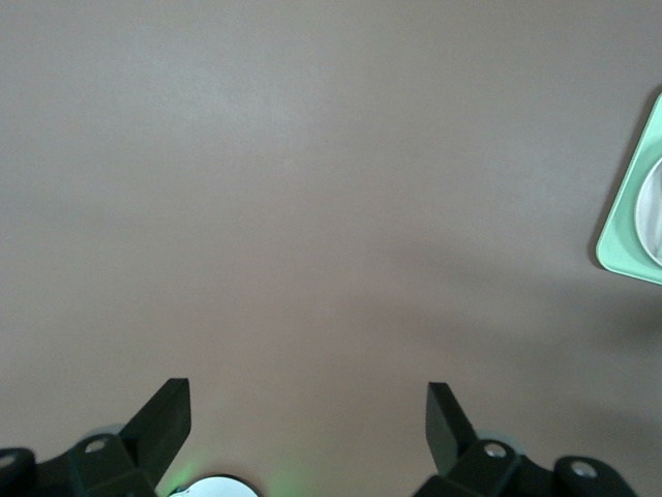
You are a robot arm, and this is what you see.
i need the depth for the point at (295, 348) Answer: 0.621 metres.
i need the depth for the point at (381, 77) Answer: 0.541 metres.
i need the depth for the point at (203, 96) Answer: 0.553 metres.
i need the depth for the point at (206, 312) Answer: 0.613 metres.
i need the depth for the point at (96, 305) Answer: 0.617 metres.
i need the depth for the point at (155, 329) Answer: 0.622 metres.
